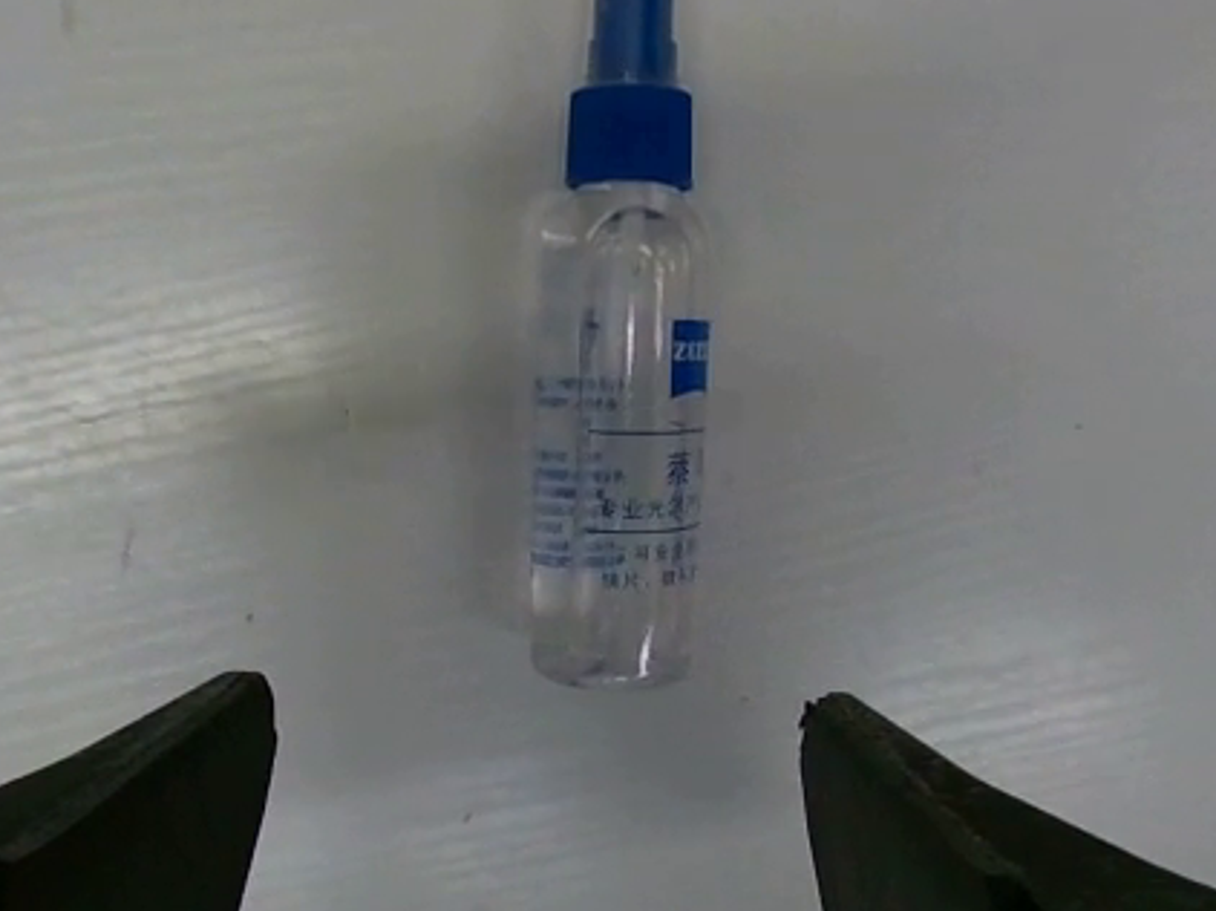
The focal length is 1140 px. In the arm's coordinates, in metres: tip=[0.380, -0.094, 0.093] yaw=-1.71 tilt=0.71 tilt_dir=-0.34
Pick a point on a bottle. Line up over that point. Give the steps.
Bottle: pixel (618, 318)
Where the gripper would land: (479, 587)
Offset right in the picture ≈ 0.023 m
Offset up in the picture ≈ 0.053 m
Picture right, in the arm's axes = (cos(yaw), sin(yaw)) = (cos(-1.71), sin(-1.71)) = (-0.139, -0.990)
Picture up, in the arm's axes = (-sin(yaw), cos(yaw)) = (0.990, -0.139)
Move = offset right · picture right + offset up · picture up = 0.023 · (-0.139, -0.990) + 0.053 · (0.990, -0.139) = (0.049, -0.030) m
Target = tip + move = (0.380, -0.094) + (0.049, -0.030) = (0.429, -0.124) m
Length of the move = √(0.049² + (-0.030)²) = 0.057 m
Already lined up (within 0.02 m)? 0.057 ≥ 0.02, so no
